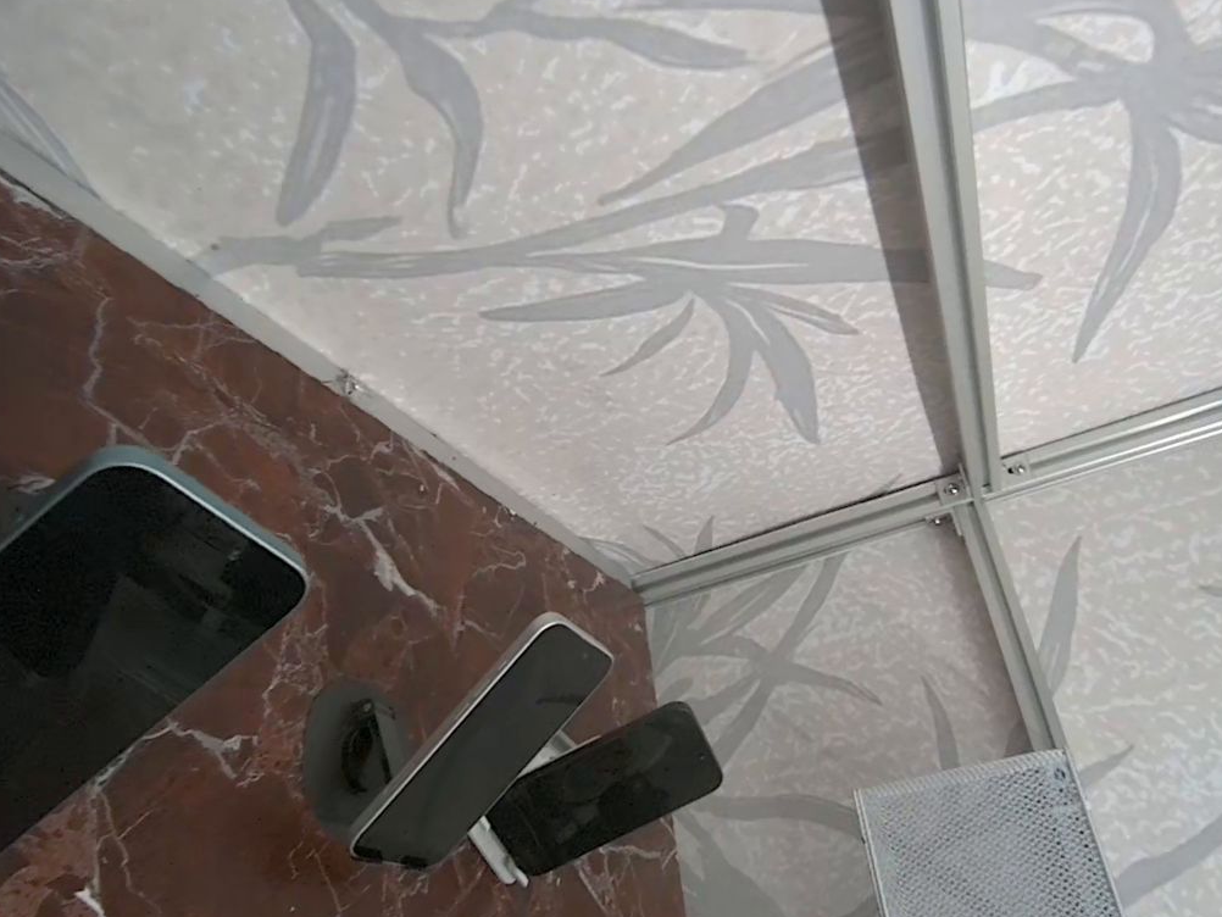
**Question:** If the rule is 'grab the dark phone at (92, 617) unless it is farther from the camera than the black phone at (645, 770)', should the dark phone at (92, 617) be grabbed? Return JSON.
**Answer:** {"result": "yes"}

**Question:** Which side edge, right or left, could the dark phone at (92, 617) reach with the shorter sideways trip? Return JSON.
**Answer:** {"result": "left"}

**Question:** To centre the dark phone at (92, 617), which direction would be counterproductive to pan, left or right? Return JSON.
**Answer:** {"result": "right"}

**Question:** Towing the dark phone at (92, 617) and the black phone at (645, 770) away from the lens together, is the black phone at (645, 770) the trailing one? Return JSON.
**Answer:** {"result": "no"}

